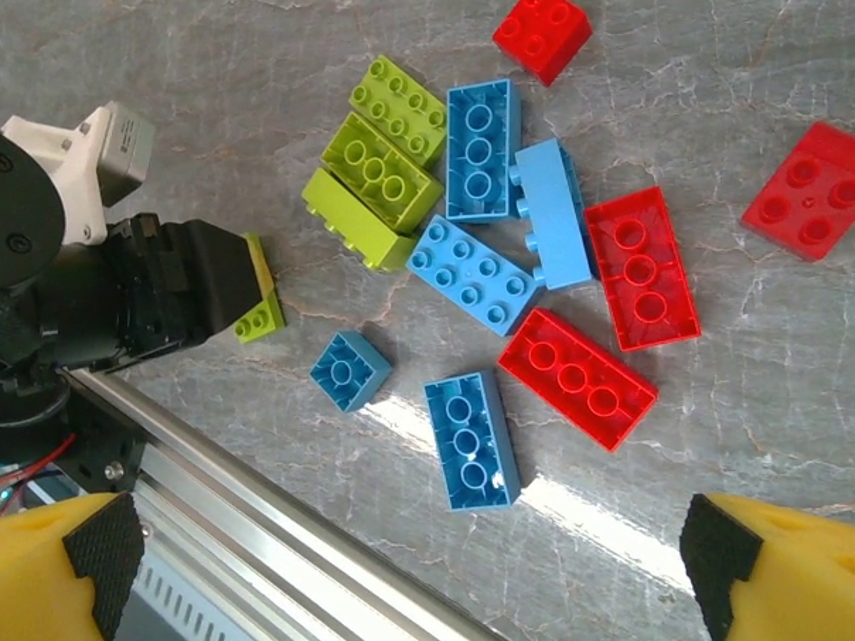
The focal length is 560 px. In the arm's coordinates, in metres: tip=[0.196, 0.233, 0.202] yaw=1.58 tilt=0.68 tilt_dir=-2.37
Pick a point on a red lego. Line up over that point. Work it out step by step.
Red lego: at (602, 396)
Spot straight below the gripper: (596, 398)
Offset right in the image ≈ 0.001 m
Offset up in the image ≈ 0.001 m
Image right, in the arm's axes = (cos(yaw), sin(yaw)) = (cos(1.58), sin(1.58)) = (-0.009, 1.000)
Image up, in the arm's axes = (-sin(yaw), cos(yaw)) = (-1.000, -0.009)
Move = offset right × image right + offset up × image up = 0.001 × (-0.009, 1.000) + 0.001 × (-1.000, -0.009) = (-0.001, 0.001) m
Goal = tip + move = (0.196, 0.233) + (-0.001, 0.001) = (0.195, 0.234) m
Distance to move = √((-0.001)² + 0.001²) = 0.001 m
Lined up before the move (within 0.02 m)? 0.001 < 0.02, so yes
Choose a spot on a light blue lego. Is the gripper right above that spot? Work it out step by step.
Light blue lego: at (463, 403)
Spot straight below the gripper: (596, 398)
Offset right in the image ≈ -0.066 m
Offset up in the image ≈ -0.007 m
Image right, in the arm's axes = (cos(yaw), sin(yaw)) = (cos(1.58), sin(1.58)) = (-0.009, 1.000)
Image up, in the arm's axes = (-sin(yaw), cos(yaw)) = (-1.000, -0.009)
Move = offset right × image right + offset up × image up = -0.066 × (-0.009, 1.000) + (-0.007) × (-1.000, -0.009) = (0.008, -0.066) m
Goal = tip + move = (0.196, 0.233) + (0.008, -0.066) = (0.204, 0.167) m
Distance to move = √(0.008² + (-0.066)²) = 0.066 m
Lined up (within 0.02 m)? 0.066 ≥ 0.02, so no
